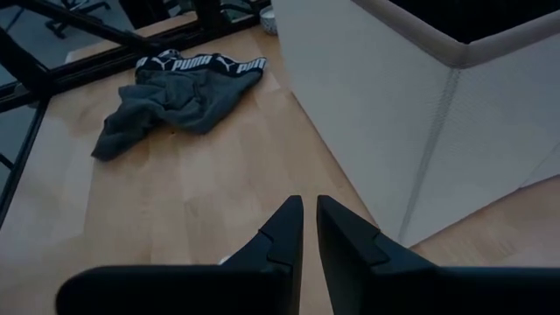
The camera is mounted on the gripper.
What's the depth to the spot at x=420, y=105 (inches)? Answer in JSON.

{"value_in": 5.6}

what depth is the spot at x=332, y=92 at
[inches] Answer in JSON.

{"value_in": 10.4}

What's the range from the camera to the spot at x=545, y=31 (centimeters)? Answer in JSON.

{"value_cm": 11.4}

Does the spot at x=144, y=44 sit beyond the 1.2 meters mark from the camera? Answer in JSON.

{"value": false}

